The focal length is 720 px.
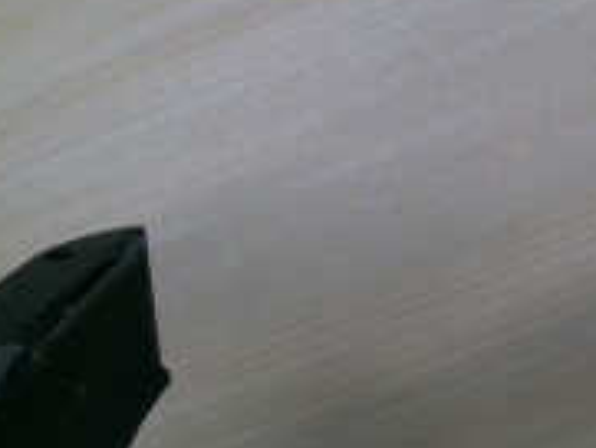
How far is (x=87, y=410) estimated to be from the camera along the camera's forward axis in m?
0.08

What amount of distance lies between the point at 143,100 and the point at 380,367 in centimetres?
7.0

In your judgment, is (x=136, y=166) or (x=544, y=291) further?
(x=136, y=166)

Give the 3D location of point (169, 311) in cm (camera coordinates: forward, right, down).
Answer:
(14.0, -2.3, 1.6)

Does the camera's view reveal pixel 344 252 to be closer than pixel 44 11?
Yes

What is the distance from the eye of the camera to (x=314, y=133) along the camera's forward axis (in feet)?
0.46

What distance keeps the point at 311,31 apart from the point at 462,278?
0.189 feet

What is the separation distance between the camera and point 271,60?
14.5 cm

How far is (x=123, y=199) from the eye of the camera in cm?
14.6

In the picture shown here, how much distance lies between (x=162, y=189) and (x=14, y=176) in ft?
0.10

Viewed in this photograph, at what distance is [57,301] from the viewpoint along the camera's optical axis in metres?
0.08

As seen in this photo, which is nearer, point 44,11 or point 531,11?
point 531,11

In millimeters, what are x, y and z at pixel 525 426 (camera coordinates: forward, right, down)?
(122, 40, 36)

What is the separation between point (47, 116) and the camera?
15.3cm

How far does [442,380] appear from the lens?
127 mm

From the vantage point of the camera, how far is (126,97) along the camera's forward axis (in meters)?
0.15

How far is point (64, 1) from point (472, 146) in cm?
8.9

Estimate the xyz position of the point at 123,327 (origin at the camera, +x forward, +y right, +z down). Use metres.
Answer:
(0.088, -0.019, 0.012)

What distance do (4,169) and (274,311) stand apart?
61 mm

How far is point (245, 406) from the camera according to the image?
0.13 m

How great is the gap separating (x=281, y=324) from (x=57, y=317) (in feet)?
0.21
